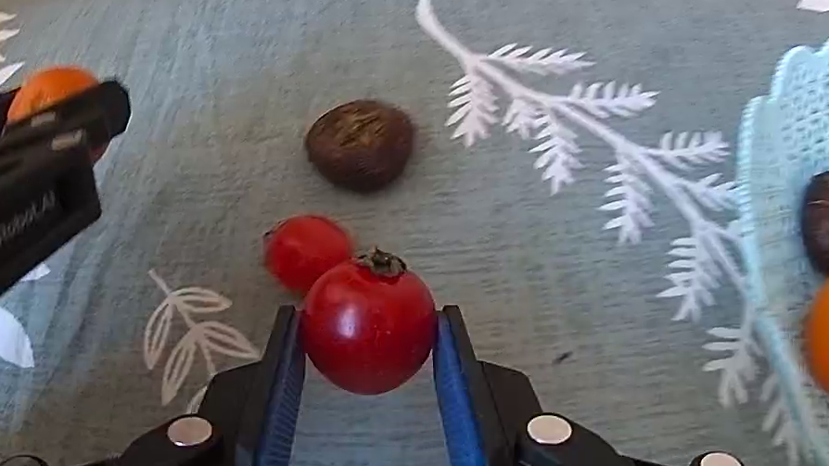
1. If a sensor reports each object's distance from the lens in meters, which reading would be lower, the dark brown fruit at (357, 145) or the red tomato at (367, 329)?
the red tomato
2. Which side of the photo, bottom or top, should a crop start from so that the red tomato at (367, 329) disappears before the dark brown fruit at (357, 145)?
bottom
